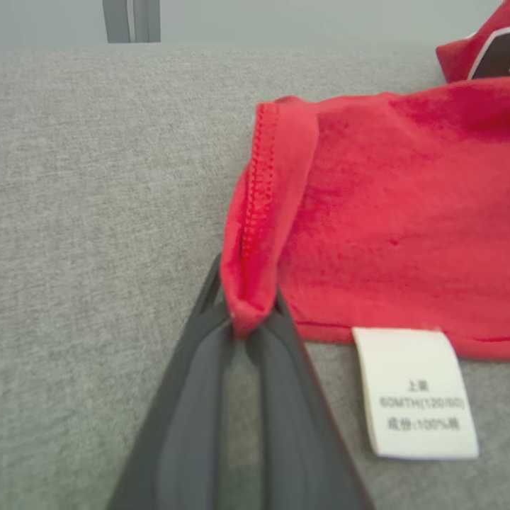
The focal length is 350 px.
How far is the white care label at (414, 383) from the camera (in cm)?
8.5
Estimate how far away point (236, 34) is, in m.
0.550
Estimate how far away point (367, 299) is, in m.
0.103
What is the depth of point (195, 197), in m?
0.128
